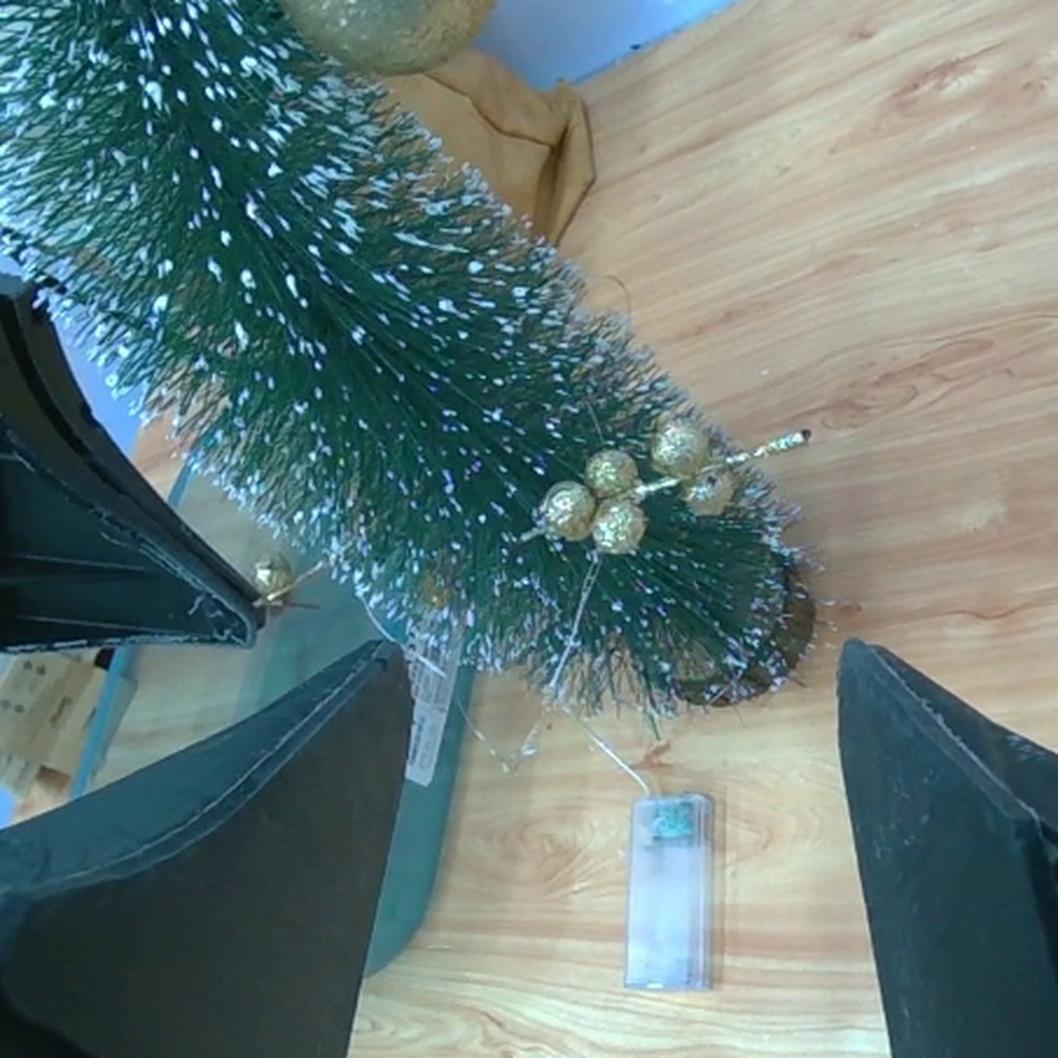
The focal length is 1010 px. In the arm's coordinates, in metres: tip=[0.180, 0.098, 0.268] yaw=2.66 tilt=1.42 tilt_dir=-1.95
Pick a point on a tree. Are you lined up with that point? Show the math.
Tree: at (297, 279)
Where the gripper would land if lowered vertically: (1040, 921)
Gap right in the picture ≈ -0.049 m
Gap up in the picture ≈ 0.086 m
Picture right, in the arm's axes = (cos(yaw), sin(yaw)) = (cos(2.66), sin(2.66)) = (-0.886, 0.463)
Picture up, in the arm's axes = (-sin(yaw), cos(yaw)) = (-0.463, -0.886)
Move = gap right * picture right + gap up * picture up = -0.049 * (-0.886, 0.463) + 0.086 * (-0.463, -0.886) = (0.004, -0.099) m
Goal = tip + move = (0.180, 0.098) + (0.004, -0.099) = (0.184, -0.001) m
Distance to move = sqrt(0.004^2 + (-0.099)^2) = 0.099 m
Lined up (within 0.02 m)? 0.099 >= 0.02, so no
